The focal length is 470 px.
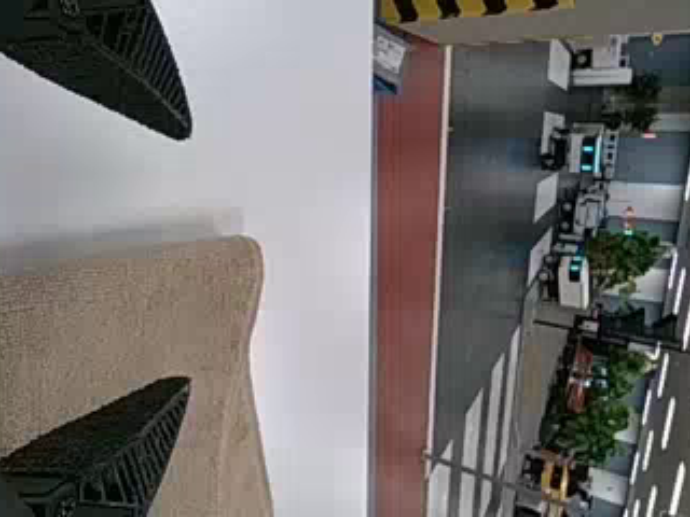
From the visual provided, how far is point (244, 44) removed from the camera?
13.37 inches

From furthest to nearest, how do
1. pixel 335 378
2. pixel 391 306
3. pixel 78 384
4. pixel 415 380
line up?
pixel 415 380 → pixel 391 306 → pixel 335 378 → pixel 78 384

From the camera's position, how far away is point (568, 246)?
333.04 inches

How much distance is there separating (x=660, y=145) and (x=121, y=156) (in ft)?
47.518

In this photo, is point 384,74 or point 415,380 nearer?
point 384,74

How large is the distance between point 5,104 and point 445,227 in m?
3.213

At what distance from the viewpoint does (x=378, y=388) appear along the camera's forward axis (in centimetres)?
279.0

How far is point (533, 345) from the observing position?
24.243 feet

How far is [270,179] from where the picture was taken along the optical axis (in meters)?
0.383

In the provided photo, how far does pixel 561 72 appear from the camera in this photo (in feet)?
21.720

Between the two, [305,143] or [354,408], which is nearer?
[305,143]

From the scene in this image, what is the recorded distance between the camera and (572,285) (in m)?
6.601

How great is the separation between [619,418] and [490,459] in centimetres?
550.4

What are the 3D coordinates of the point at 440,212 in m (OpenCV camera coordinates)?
(0.665, -0.320, 3.182)

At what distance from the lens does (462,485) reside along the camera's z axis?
4.672 meters

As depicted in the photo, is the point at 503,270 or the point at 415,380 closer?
the point at 415,380

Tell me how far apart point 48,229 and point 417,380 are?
3.252 m

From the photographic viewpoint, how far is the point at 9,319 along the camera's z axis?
22.5 centimetres

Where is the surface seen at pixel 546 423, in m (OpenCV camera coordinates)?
(4.252, 3.480, 9.534)

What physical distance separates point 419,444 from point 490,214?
2131mm

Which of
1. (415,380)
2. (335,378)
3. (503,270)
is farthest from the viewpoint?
(503,270)

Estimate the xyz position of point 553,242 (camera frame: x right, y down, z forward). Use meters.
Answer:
(3.704, -0.288, 8.046)

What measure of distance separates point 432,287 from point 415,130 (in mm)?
1143
